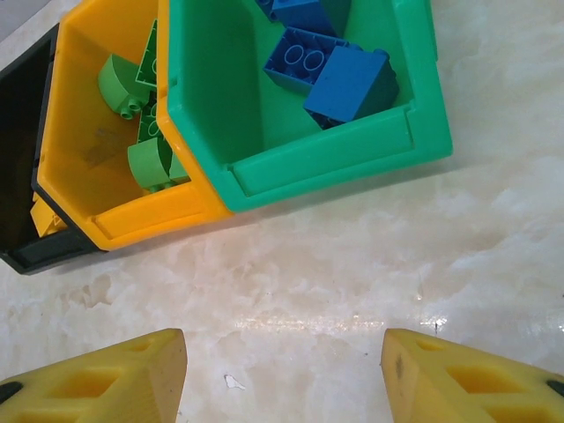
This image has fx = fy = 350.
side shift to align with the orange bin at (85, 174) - 14.2 centimetres left
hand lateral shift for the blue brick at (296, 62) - 0.9 centimetres right
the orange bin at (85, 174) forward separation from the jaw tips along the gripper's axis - 16.9 centimetres
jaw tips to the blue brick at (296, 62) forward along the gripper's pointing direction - 16.0 centimetres
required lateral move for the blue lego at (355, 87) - right
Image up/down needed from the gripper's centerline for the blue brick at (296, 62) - up
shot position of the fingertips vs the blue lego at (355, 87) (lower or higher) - lower
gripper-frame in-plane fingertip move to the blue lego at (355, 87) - 3.7 centimetres right / 5.4 centimetres up
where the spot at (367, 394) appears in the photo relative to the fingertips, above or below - below
